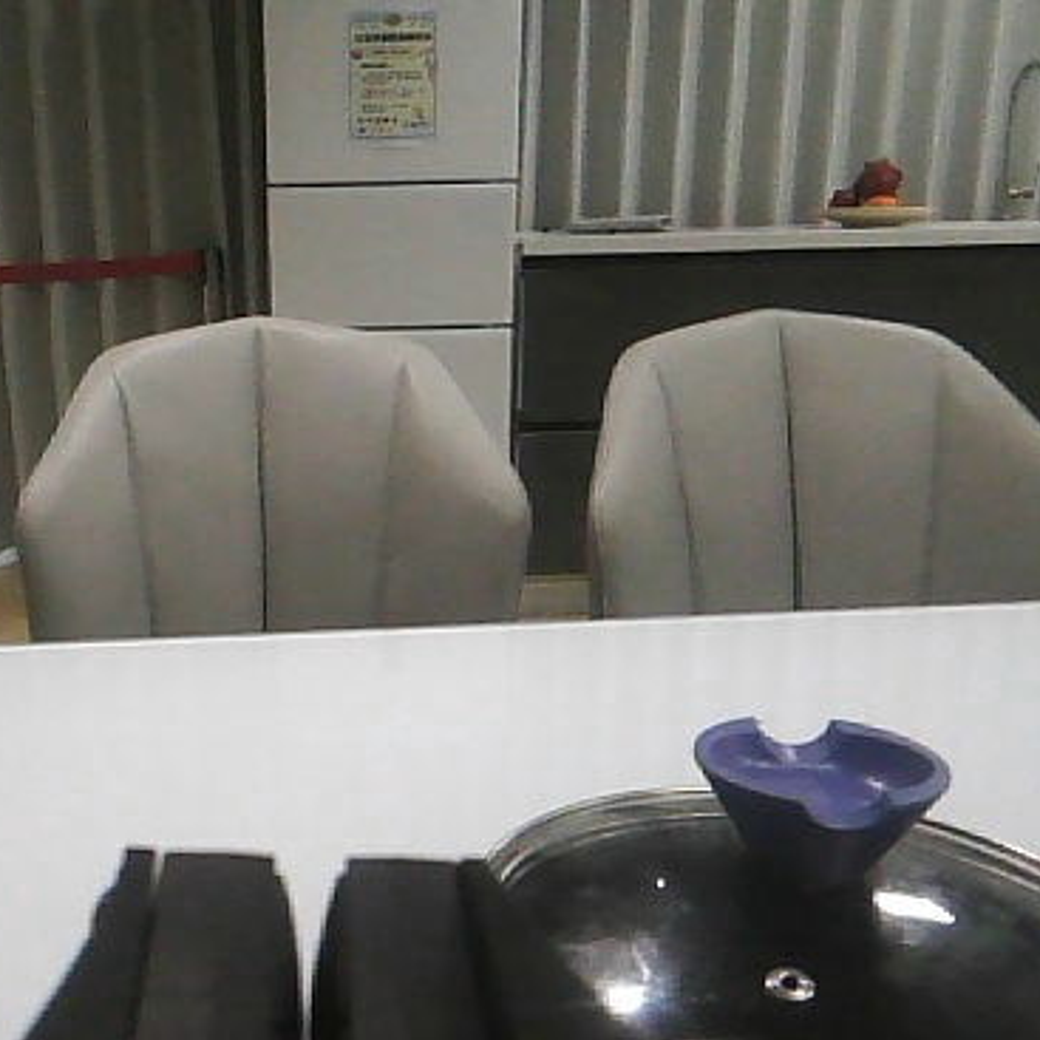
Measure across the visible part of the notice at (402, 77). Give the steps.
Physical size ≈ 19.0 cm
Edge pixels: (349, 77), (437, 77)
Size in pixels = 437 - 349 = 88 px
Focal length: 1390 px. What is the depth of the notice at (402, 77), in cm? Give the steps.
Depth = focal length * physical size / size in pixels = 1390 * 19.0 / 88 = 300.1 cm
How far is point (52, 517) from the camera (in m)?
1.255
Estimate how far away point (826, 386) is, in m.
1.390
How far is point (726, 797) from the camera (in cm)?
36.3
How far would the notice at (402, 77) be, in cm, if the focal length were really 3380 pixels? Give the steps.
Depth = focal length * physical size / size in pixels = 3380 * 19.0 / 88 = 729.8 cm
